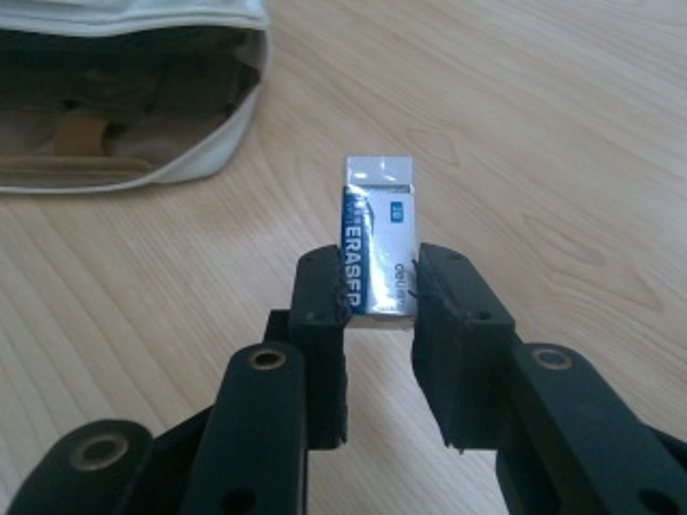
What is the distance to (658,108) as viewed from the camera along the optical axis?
0.230m

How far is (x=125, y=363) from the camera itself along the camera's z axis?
0.172m

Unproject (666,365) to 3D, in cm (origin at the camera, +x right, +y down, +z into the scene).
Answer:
(11.4, 3.8, 16.5)

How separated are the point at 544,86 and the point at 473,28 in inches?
2.29

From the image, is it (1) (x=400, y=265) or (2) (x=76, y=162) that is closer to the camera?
(1) (x=400, y=265)

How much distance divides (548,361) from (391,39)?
239 mm

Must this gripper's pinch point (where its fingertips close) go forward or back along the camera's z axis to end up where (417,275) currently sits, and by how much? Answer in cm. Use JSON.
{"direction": "back", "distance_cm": 1.8}

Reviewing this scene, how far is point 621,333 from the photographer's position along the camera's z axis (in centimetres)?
17.2

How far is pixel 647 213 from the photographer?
0.653 ft

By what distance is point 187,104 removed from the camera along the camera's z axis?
23.3 cm

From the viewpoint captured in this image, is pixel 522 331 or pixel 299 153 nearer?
pixel 522 331

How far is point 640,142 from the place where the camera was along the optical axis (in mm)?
219

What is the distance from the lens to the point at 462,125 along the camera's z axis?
22.8cm

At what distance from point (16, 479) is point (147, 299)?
0.072 meters

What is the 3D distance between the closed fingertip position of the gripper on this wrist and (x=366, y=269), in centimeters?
1.6

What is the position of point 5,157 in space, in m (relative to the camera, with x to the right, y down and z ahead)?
(-0.163, -0.048, 0.222)

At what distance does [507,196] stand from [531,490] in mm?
161

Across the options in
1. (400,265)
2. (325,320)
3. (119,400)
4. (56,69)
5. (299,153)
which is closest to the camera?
(325,320)

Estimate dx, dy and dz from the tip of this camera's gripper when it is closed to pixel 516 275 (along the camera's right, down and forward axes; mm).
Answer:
(61, 1, 73)

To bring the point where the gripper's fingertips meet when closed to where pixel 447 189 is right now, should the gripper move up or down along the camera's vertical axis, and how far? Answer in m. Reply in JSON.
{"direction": "up", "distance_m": 0.036}

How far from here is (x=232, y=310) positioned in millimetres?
182

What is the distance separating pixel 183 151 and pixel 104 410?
0.115 m

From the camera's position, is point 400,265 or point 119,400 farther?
point 119,400

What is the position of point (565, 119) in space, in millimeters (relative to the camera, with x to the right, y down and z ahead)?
(109, -68, 228)

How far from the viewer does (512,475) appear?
6.9 centimetres

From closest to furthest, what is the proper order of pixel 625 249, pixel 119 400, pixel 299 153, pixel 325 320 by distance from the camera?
1. pixel 325 320
2. pixel 119 400
3. pixel 625 249
4. pixel 299 153

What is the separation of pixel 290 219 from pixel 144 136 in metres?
0.087
